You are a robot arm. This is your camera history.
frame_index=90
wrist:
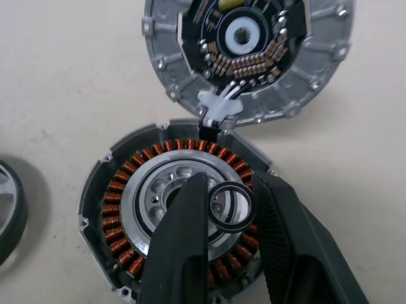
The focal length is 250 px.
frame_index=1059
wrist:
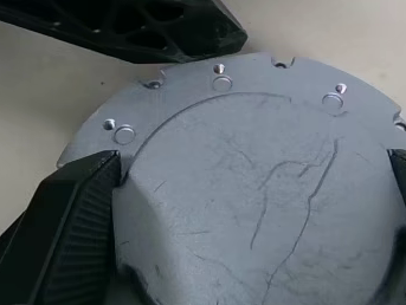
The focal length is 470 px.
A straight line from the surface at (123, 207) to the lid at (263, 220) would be 3 centimeters long.
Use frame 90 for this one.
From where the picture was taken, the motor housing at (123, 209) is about 12 centimeters away.
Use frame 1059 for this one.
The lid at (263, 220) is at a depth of 9 centimeters.
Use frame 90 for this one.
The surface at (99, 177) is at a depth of 12 centimeters.
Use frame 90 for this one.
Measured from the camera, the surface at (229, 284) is 10 centimeters away.
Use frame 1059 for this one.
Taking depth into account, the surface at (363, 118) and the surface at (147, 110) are 5 centimeters apart.
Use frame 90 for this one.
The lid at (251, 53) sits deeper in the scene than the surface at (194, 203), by 5 centimeters.
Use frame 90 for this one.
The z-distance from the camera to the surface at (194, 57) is 13 centimeters.
